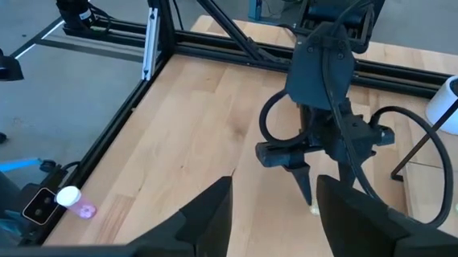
In this wrist-cam shot, is the small white cylindrical bottle at x=71, y=199 on the left or the right side of the fingers?
Answer: left
Work out how far the small white cylindrical bottle at x=71, y=199 is from the camera's viewpoint. In m, please. Digits only.
Answer: 0.347
